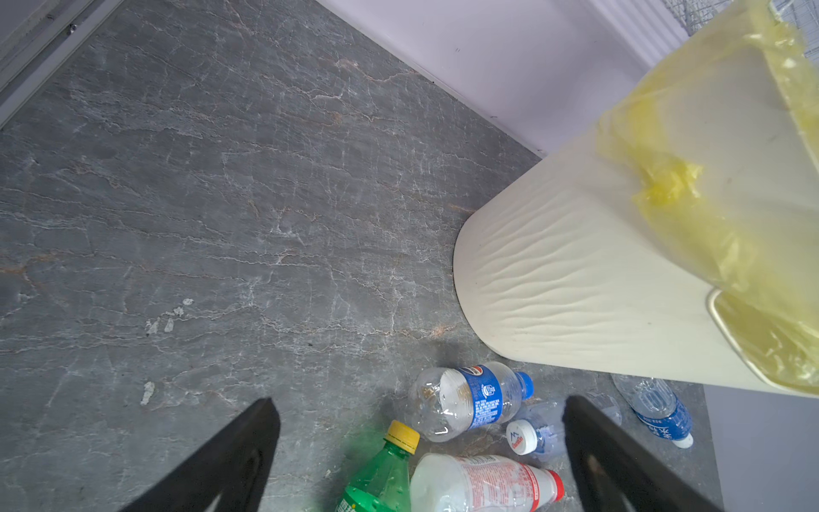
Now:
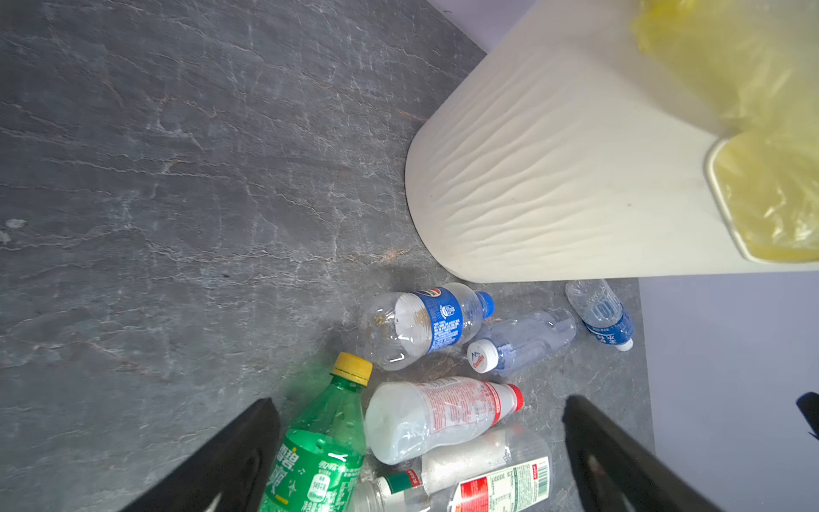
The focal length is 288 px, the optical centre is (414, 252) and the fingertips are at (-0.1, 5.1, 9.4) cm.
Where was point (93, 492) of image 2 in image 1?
out of view
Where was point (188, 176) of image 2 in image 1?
[292, 266]
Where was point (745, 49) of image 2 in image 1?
[719, 233]
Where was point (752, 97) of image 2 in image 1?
[730, 269]
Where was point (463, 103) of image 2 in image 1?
[505, 212]
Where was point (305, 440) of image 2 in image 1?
[362, 499]
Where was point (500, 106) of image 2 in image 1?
[536, 225]
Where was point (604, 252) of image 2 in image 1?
[633, 357]
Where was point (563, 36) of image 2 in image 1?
[585, 186]
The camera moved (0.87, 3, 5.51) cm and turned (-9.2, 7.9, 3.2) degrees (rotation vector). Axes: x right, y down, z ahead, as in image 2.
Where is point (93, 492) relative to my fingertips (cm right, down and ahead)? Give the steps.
Same point in image 1: out of view, so can't triangulate
Depth ~ 17.2 cm
Right of the camera ~ -19.3 cm
Down from the camera ~ 13.4 cm
Offset = (right, down, depth) - fingertips = (-19.3, 13.4, 17.2) - (-0.1, 5.1, 9.4) = (-19.2, 8.3, 7.8) cm
Would the fingertips close on that exact spot? no
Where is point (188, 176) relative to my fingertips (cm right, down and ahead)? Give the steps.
Same point in image 1: (292, 266)
Lens distortion: small
With the camera's turn undone = (292, 266) rotated by (9.2, -7.9, -3.2) degrees = (241, 227)
Disparity in x = 241 - 188 = 53 px
Pixels from centre = 241 - 414 = -173 px
Depth = (focal length * move right - pixels from centre * move ahead) / disparity = (288 * 0.87 - (-173) * 5.51) / 53 = (250.56 - (-953.23)) / 53 = 1203.79 / 53 = 22.7 cm
Right of the camera ~ -17.9 cm
Down from the camera ~ -5.6 cm
Offset = (right, down, depth) - fingertips = (-17.9, -5.6, 22.7) - (-0.1, 5.1, 9.4) = (-17.8, -10.7, 13.3) cm
Would the fingertips close on that exact spot? no
